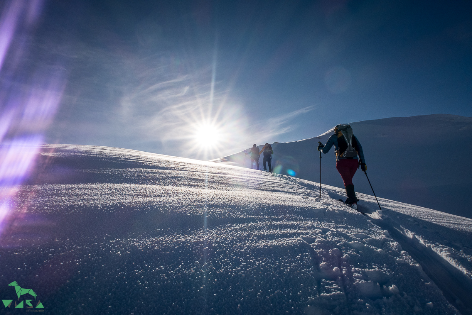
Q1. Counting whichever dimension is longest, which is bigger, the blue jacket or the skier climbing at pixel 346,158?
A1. skier climbing

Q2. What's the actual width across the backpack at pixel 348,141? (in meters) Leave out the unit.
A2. 0.35

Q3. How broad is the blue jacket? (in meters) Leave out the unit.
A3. 0.54

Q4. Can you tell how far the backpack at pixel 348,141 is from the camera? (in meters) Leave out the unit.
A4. 3.98

